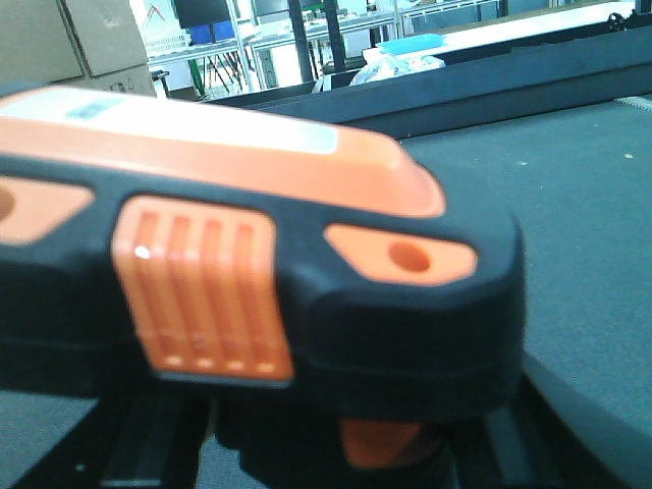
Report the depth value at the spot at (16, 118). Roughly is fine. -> ~8 centimetres.
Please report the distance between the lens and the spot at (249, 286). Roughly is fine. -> ~6 centimetres.
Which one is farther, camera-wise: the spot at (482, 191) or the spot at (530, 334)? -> The spot at (530, 334).
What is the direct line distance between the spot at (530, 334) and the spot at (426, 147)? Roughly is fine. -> ~40 centimetres.
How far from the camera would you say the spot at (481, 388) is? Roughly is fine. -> ~7 centimetres.
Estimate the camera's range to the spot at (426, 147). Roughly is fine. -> ~66 centimetres.
